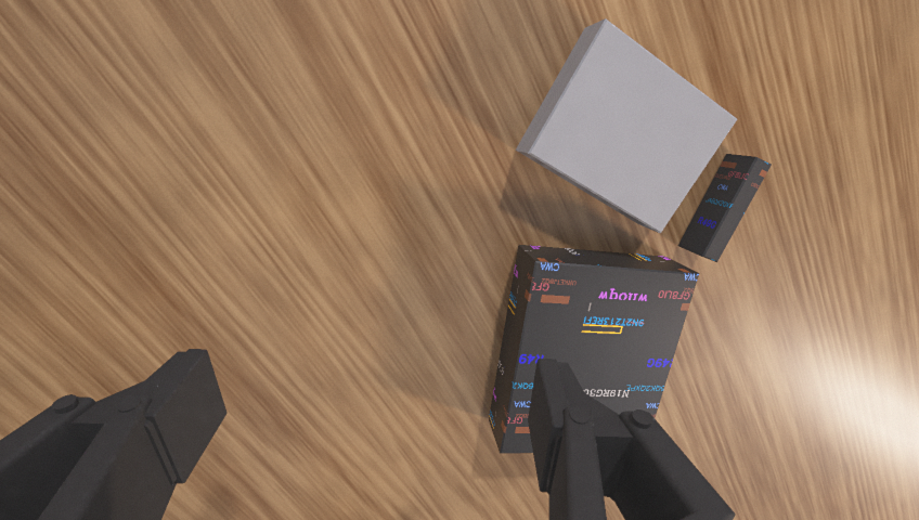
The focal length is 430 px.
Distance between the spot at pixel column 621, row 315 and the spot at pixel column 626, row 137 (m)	0.085 meters
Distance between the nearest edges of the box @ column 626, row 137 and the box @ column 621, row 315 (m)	0.017 meters
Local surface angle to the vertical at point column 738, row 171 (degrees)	0 deg
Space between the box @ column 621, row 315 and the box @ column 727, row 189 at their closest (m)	0.008 meters
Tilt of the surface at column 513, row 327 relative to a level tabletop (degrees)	90 deg
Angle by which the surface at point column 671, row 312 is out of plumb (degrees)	90 deg
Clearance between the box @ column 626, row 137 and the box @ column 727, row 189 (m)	0.021 meters
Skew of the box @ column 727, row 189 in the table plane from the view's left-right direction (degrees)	69 deg
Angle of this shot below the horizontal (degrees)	70 deg
